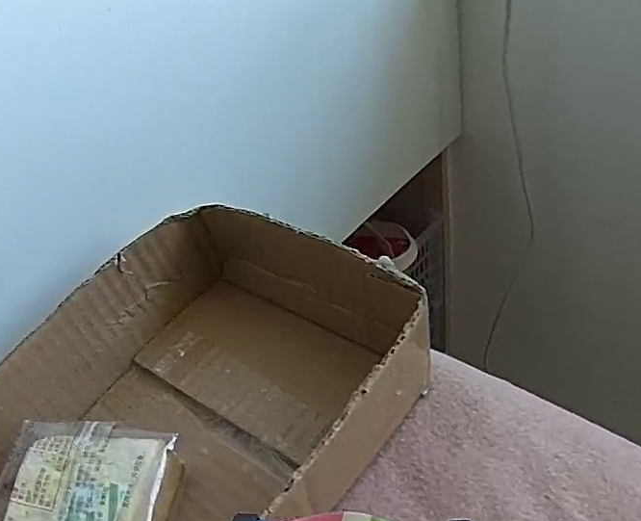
- the spot at (525,289) depth estimate: 774 mm
- lens-to-box at (342,440) distance: 222 mm
- the spot at (464,216) distance from viewpoint: 783 mm
- the spot at (384,130) distance from viewpoint: 596 mm
